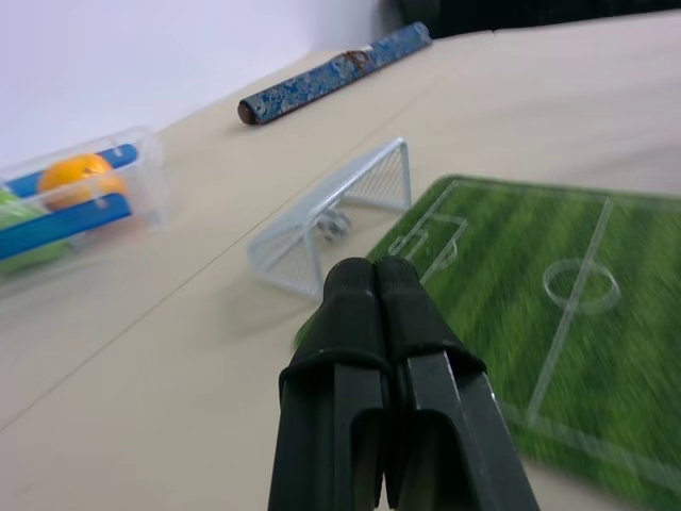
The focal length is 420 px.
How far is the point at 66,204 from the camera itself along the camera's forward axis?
1.161ft

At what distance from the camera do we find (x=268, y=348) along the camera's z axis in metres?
0.24

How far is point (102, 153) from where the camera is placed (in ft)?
1.46

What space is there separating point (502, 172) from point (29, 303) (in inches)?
16.55

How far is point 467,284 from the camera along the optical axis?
25.3 cm

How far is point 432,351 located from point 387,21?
1.10 meters

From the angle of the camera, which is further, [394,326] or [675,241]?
[675,241]

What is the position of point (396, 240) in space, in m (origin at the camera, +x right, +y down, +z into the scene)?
(0.039, -0.012, 0.295)

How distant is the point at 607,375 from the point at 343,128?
0.41 metres

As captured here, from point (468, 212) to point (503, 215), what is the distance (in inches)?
0.96

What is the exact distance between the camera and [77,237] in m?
0.37

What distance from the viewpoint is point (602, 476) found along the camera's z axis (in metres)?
0.15

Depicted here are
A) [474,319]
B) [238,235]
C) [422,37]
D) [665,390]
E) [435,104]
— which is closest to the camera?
[665,390]

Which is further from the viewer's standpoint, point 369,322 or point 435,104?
point 435,104

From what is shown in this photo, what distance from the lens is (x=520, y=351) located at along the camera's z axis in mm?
203

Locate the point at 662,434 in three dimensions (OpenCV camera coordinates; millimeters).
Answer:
(120, 67, 155)

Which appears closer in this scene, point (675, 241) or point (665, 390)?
point (665, 390)

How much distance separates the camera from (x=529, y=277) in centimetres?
24.7

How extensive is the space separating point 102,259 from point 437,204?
12.11 inches

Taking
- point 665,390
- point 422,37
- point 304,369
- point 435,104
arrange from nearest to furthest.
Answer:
point 304,369 → point 665,390 → point 435,104 → point 422,37

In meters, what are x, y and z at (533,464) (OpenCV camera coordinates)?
(0.073, 0.079, 0.157)

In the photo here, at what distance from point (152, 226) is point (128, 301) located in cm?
10.2

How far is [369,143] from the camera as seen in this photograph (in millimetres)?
458
